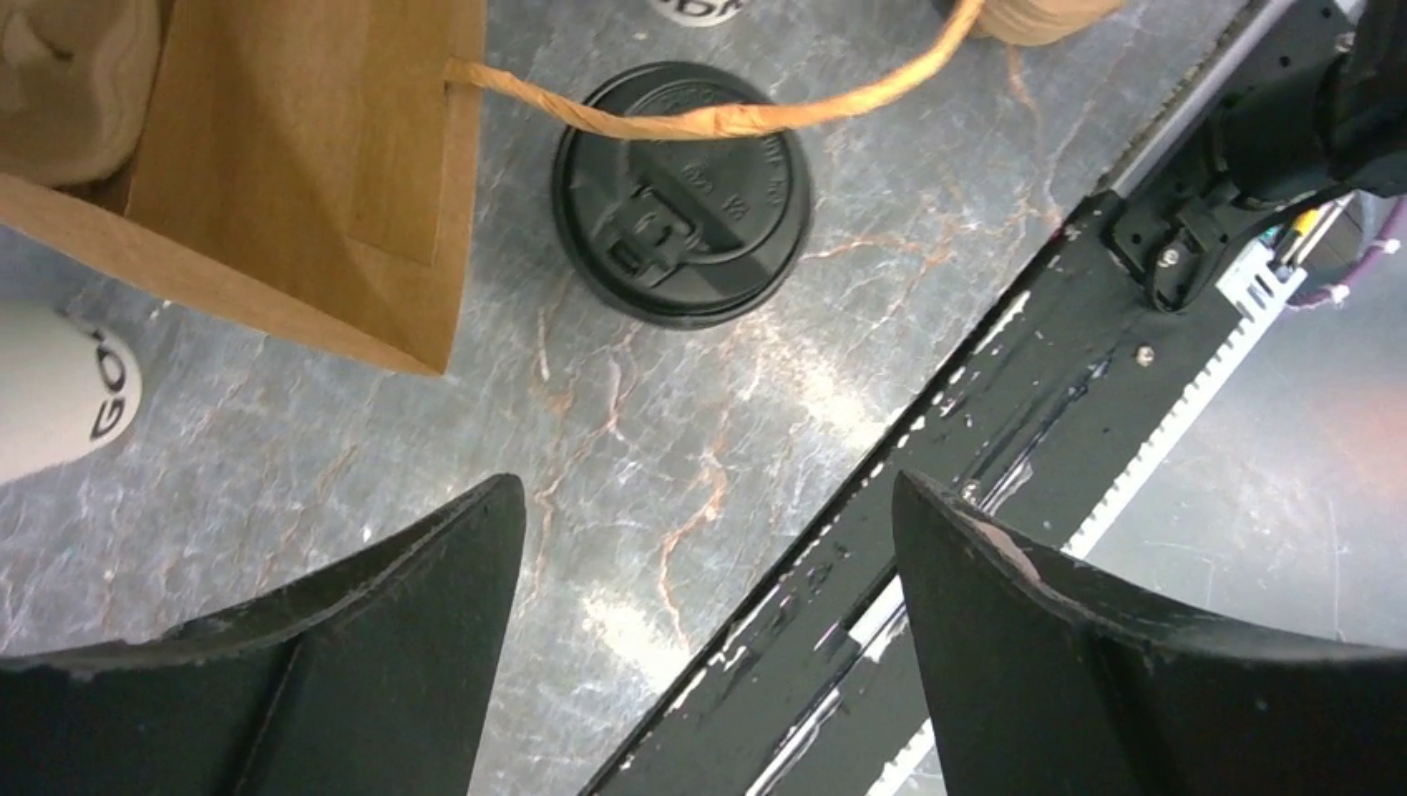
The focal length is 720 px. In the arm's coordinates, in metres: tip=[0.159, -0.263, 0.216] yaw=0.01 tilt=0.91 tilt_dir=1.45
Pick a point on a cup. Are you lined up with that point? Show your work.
Cup: at (70, 377)
Going straight down, the gripper lands at: (639, 445)
Error right in the image ~ -0.211 m
Error up in the image ~ 0.029 m
Image right, in the arm's axes = (cos(yaw), sin(yaw)) = (cos(0.01), sin(0.01)) = (1.000, 0.010)
Image up, in the arm's axes = (-sin(yaw), cos(yaw)) = (-0.010, 1.000)
Move = error right * image right + error up * image up = -0.211 * (1.000, 0.010) + 0.029 * (-0.010, 1.000) = (-0.211, 0.027) m
Goal = tip + move = (0.159, -0.263) + (-0.211, 0.027) = (-0.052, -0.236) m
Length of the move = sqrt((-0.211)**2 + 0.027**2) = 0.213 m
Lined up (within 0.02 m)? 0.213 >= 0.02, so no
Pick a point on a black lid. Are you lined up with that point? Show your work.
Black lid: at (681, 211)
Going straight down, the gripper lands at: (639, 445)
Error right in the image ~ 0.006 m
Error up in the image ~ 0.081 m
Image right, in the arm's axes = (cos(yaw), sin(yaw)) = (cos(0.01), sin(0.01)) = (1.000, 0.010)
Image up, in the arm's axes = (-sin(yaw), cos(yaw)) = (-0.010, 1.000)
Move = error right * image right + error up * image up = 0.006 * (1.000, 0.010) + 0.081 * (-0.010, 1.000) = (0.005, 0.081) m
Goal = tip + move = (0.159, -0.263) + (0.005, 0.081) = (0.164, -0.182) m
Length of the move = sqrt(0.005**2 + 0.081**2) = 0.081 m
Lined up (within 0.02 m)? 0.081 >= 0.02, so no
